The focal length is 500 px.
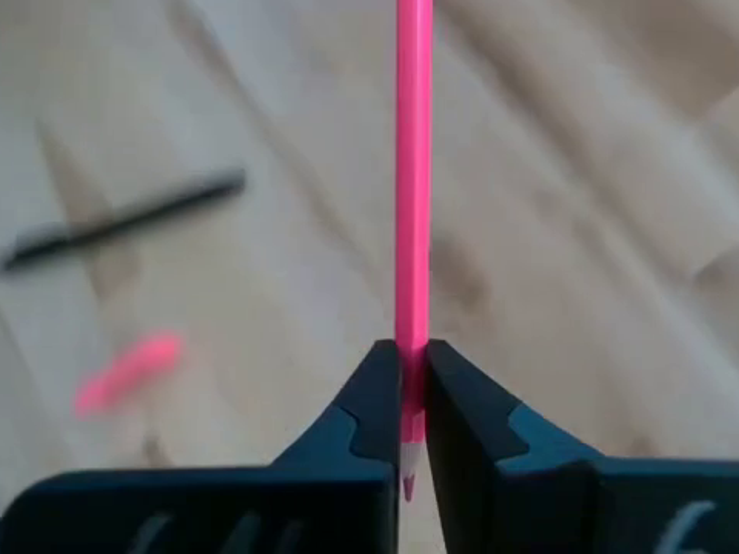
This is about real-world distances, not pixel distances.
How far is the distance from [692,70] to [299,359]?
206mm

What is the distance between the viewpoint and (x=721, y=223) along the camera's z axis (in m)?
0.20

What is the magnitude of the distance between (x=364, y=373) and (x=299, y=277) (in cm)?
14.4

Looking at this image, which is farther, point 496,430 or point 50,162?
point 50,162

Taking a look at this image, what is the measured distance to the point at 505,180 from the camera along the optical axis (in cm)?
21.5

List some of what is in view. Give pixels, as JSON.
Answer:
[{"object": "pink stick", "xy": [413, 185]}]

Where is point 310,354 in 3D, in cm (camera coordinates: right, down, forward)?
(-2.6, 3.5, 22.3)

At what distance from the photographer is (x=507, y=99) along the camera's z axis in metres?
0.22

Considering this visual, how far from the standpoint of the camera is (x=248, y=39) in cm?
25.1

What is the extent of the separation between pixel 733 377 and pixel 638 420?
0.04m

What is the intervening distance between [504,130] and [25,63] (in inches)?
10.52

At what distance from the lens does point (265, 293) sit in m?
0.23

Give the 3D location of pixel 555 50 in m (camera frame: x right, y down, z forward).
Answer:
(0.081, -0.100, 0.218)

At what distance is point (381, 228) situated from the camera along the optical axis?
224mm

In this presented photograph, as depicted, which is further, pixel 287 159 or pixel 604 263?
pixel 287 159

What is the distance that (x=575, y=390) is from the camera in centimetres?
19.8

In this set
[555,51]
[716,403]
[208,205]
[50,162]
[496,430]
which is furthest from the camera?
[50,162]

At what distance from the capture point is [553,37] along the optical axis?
21.9 cm
